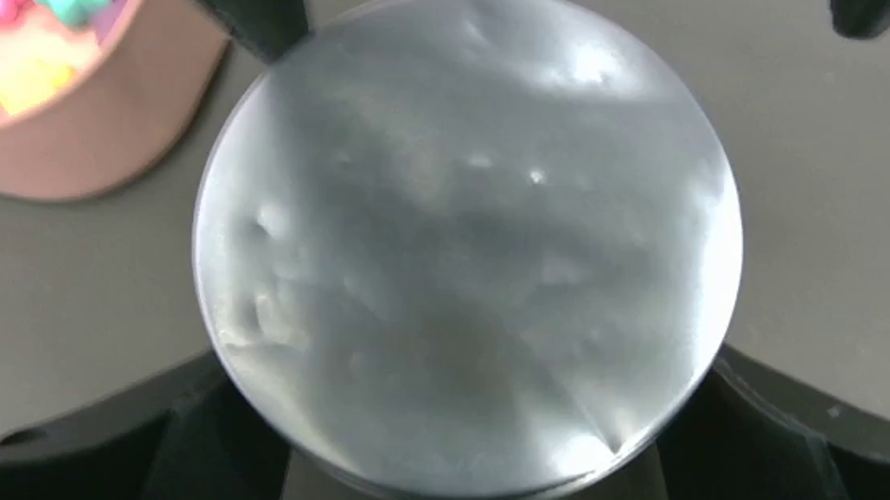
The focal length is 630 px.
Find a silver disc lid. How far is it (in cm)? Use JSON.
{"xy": [470, 226], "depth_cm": 9.0}
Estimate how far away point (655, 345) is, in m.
0.08
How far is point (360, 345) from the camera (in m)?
0.09
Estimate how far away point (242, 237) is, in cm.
9.2
